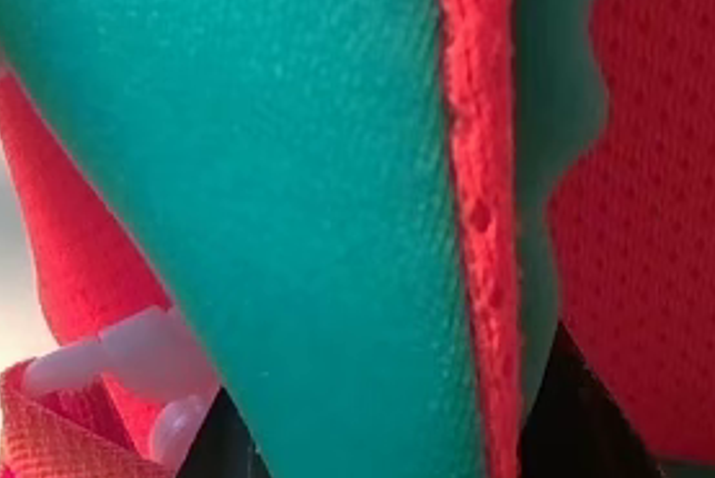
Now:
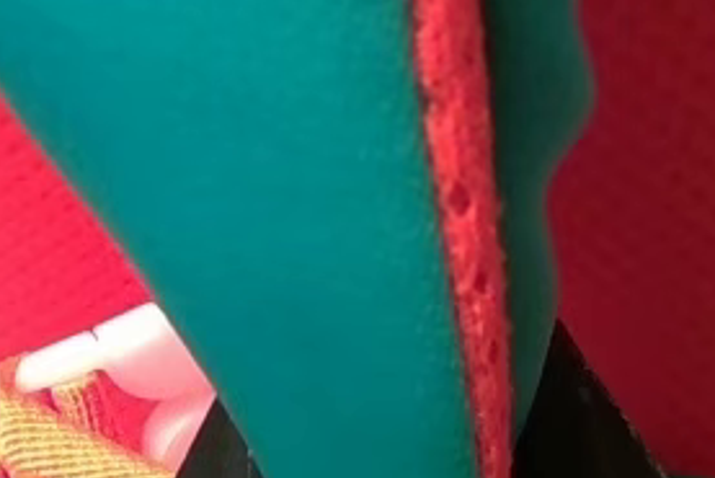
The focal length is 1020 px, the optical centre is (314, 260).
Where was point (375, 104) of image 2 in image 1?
moved
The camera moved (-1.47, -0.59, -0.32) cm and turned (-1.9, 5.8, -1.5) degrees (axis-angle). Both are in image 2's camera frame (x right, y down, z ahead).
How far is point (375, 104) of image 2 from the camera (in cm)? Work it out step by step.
In image 1: it moved, so can't triangulate
Depth ≈ 6.1 cm
